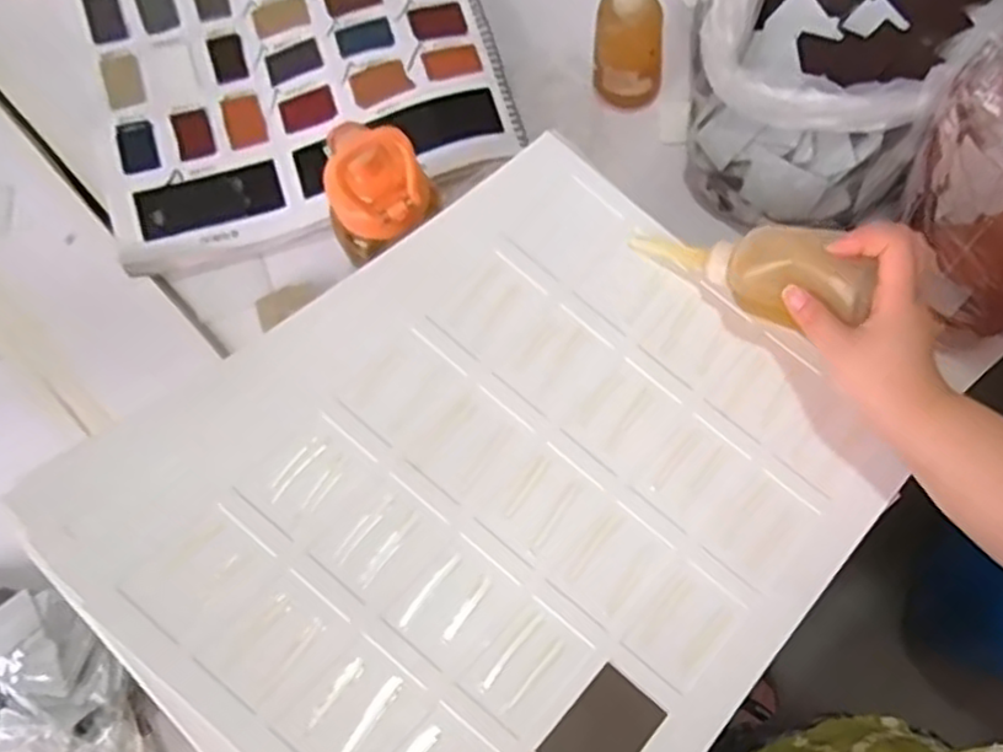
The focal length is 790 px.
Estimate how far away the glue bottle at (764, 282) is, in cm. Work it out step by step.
Opposite edges: (647, 258), (871, 259)
Actual size ≈ 14.9 cm
Apparent size = √((871 − 647)² + (259 − 258)²) = 224 px
Depth = focal length × actual size ÷ apparent size = 790 × 14.9 ÷ 224 = 52.5 cm
